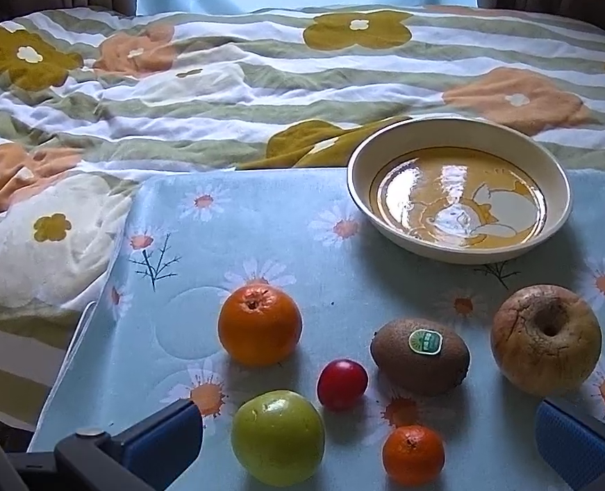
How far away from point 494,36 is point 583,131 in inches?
16.96

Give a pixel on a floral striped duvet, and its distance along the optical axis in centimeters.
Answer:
[252, 83], 105.3 centimeters

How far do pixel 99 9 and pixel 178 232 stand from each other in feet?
4.568

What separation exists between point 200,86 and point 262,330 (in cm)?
85.9

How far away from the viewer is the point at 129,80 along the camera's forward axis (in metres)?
1.164

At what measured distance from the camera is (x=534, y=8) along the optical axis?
4.529ft

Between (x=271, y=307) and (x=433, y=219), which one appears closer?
(x=271, y=307)

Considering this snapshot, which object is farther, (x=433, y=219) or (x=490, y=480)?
(x=433, y=219)

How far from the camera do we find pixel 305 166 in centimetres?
79.7

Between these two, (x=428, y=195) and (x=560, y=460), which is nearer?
(x=560, y=460)

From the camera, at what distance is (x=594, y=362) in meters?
0.271

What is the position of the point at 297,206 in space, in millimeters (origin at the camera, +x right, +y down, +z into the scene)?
(-5, -35, 472)

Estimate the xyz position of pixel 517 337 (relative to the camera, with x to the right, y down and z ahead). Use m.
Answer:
(0.126, 0.053, 0.284)

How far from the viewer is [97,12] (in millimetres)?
1429

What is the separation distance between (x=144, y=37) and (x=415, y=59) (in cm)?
73.2

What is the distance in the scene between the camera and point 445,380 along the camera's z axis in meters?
0.302

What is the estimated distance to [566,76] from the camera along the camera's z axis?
0.995 metres

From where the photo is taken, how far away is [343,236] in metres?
0.437
